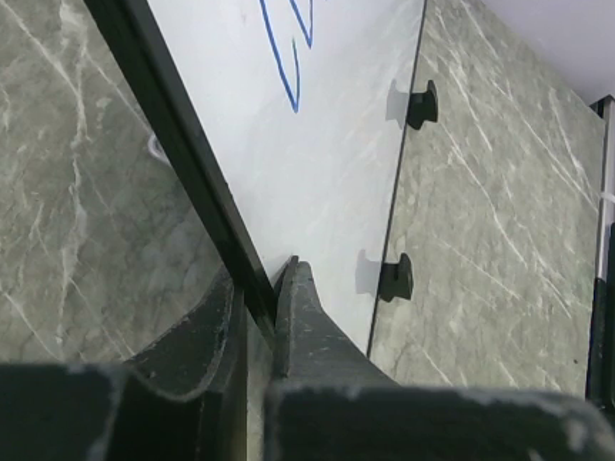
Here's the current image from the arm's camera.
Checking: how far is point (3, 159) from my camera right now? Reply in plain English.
I'd say 0.256 m.
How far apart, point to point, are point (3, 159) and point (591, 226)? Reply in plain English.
Roughly 0.484 m in a straight line.
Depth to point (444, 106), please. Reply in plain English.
Maybe 0.464 m.
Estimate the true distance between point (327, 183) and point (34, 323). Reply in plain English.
It comes to 0.145 m.
